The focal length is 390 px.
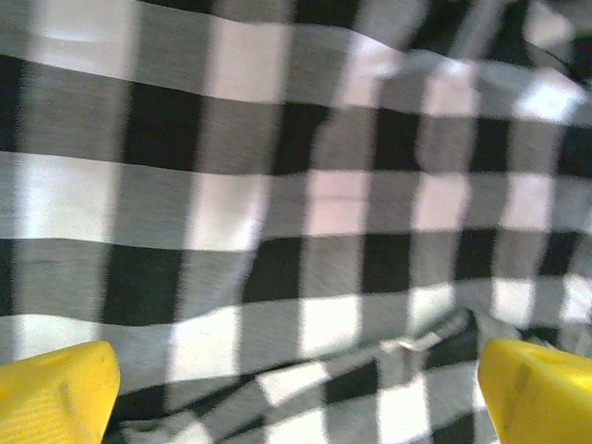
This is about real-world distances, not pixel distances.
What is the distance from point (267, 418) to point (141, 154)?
0.170 metres

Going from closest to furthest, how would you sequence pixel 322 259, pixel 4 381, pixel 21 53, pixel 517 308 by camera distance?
1. pixel 4 381
2. pixel 21 53
3. pixel 322 259
4. pixel 517 308

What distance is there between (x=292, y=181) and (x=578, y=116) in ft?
0.747

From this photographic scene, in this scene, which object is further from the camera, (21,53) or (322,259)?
(322,259)

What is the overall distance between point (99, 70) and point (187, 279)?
0.365 feet

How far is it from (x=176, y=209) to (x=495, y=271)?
0.233 m

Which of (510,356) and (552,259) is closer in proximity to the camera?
(510,356)

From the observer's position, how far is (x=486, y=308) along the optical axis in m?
0.291

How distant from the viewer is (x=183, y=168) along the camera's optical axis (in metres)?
0.194

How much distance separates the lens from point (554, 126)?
0.285 meters

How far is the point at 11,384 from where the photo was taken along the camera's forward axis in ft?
0.233

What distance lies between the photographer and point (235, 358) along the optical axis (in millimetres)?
229

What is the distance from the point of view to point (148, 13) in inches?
7.25

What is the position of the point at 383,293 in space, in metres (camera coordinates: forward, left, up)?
(0.253, -0.057, -0.047)

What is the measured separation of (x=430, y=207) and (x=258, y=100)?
0.435ft

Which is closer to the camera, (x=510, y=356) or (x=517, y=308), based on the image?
(x=510, y=356)

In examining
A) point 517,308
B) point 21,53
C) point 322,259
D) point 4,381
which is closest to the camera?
point 4,381

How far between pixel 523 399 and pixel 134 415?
0.652 ft

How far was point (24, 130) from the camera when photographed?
0.168 meters

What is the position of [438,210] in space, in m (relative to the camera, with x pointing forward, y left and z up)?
(0.259, -0.095, 0.008)

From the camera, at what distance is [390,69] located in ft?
0.764

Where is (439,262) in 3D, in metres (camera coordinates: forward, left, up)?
(0.265, -0.098, -0.028)

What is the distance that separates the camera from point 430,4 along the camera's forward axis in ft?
0.743
